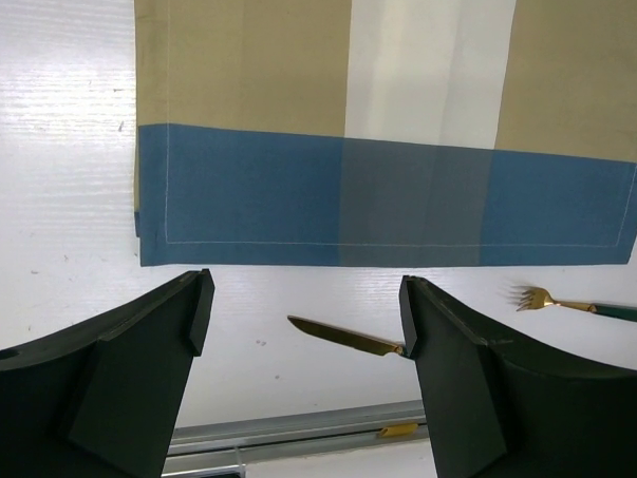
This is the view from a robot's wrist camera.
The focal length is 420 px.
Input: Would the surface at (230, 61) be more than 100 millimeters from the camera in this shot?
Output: yep
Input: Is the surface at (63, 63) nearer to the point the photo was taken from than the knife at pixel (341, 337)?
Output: yep
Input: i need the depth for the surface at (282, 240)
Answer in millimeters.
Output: 349 millimeters
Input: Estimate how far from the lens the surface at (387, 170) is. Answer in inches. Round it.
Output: 14 inches
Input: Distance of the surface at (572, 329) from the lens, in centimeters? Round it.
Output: 44 centimeters
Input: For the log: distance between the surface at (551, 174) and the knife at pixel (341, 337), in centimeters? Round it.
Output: 25 centimeters
